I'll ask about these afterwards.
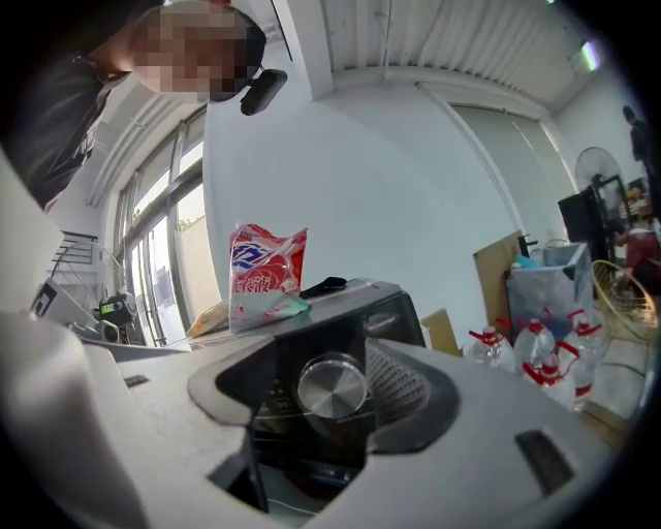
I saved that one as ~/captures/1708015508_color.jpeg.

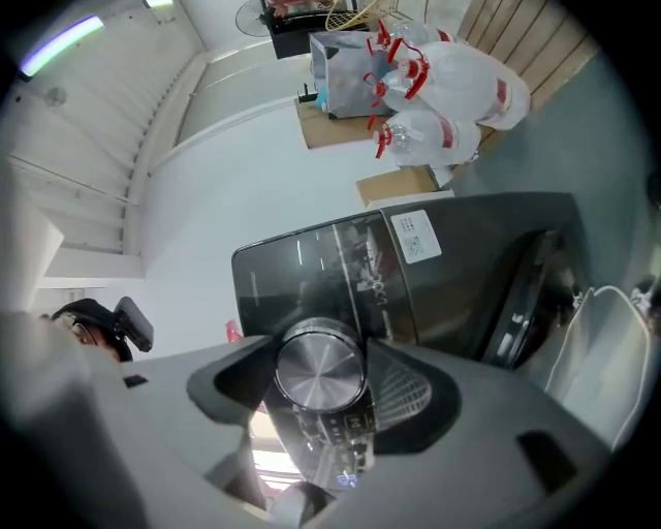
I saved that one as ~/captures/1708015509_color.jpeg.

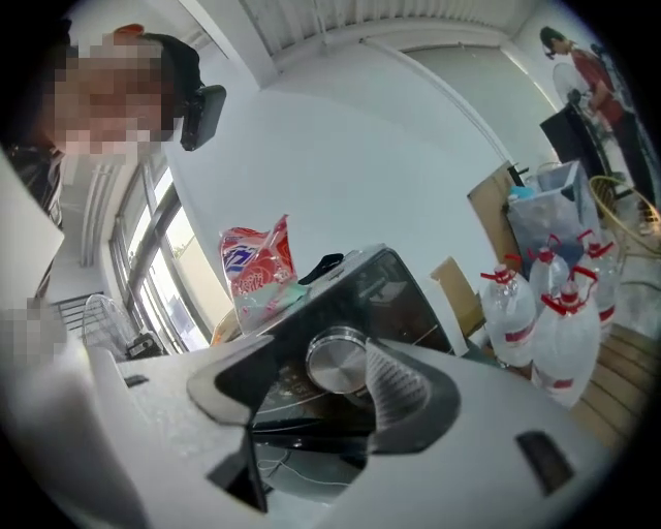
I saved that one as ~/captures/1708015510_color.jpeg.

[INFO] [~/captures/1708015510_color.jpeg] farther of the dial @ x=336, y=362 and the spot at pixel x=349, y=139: The spot at pixel x=349, y=139.
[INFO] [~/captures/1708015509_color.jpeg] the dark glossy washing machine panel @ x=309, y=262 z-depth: 104 mm.
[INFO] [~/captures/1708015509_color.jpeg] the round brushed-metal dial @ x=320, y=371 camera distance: 79 mm.
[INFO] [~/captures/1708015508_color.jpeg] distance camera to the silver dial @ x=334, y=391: 122 mm.
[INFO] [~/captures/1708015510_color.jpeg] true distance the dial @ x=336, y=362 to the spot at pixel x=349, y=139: 1096 mm.
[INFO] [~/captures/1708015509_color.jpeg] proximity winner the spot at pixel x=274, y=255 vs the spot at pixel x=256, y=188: The spot at pixel x=274, y=255.
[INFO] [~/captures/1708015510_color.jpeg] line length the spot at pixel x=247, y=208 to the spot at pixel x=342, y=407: 1097 mm.
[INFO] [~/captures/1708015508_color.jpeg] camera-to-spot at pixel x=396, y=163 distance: 883 mm.
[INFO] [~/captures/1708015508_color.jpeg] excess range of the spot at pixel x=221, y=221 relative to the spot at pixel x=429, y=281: 193 mm.
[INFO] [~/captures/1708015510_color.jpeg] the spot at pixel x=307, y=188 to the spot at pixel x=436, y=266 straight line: 900 mm.
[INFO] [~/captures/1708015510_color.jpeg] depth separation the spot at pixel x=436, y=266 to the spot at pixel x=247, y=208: 135 mm.
